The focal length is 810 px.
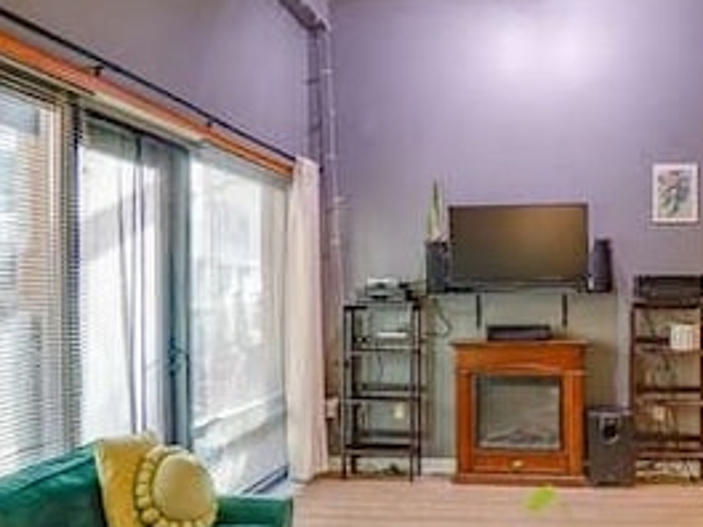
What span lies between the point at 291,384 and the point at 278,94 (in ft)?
6.28

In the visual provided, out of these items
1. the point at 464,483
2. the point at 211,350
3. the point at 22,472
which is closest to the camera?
the point at 22,472

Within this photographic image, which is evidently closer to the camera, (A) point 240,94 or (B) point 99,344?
(B) point 99,344

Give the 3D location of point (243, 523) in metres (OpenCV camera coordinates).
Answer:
(-0.38, 0.97, 3.09)

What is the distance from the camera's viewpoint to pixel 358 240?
617 centimetres

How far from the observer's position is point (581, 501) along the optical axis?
191 inches

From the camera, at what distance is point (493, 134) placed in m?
5.91

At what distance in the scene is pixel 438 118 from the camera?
6013 mm

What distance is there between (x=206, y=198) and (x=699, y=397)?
3.47 meters

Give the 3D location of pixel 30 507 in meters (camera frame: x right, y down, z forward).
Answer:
(-0.96, 0.75, 2.66)

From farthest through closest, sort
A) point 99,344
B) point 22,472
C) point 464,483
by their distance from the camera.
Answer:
1. point 464,483
2. point 99,344
3. point 22,472

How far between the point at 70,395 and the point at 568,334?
11.4 feet

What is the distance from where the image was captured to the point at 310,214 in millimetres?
5737

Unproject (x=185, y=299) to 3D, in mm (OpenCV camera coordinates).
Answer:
(-800, 191, 4280)

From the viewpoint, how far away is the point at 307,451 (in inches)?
220

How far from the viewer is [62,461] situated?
3001mm

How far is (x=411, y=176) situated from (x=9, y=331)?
3.50 metres

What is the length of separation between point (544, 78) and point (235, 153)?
2.39 m

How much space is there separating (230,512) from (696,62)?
446 cm

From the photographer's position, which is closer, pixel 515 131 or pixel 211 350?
pixel 211 350

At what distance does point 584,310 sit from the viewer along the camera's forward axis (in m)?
5.66

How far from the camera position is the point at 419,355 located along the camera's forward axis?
580 cm
